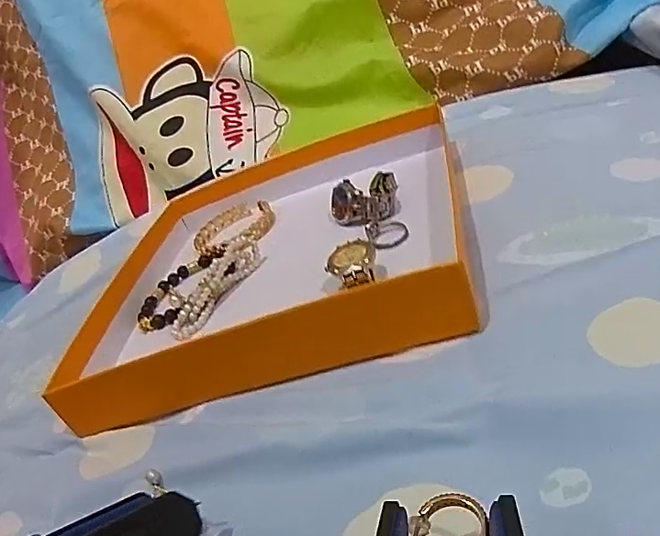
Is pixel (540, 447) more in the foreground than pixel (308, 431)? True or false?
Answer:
true
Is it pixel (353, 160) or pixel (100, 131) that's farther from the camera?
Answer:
pixel (100, 131)
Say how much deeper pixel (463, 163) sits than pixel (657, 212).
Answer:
0.117 m
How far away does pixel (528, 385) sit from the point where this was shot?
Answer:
0.173 m
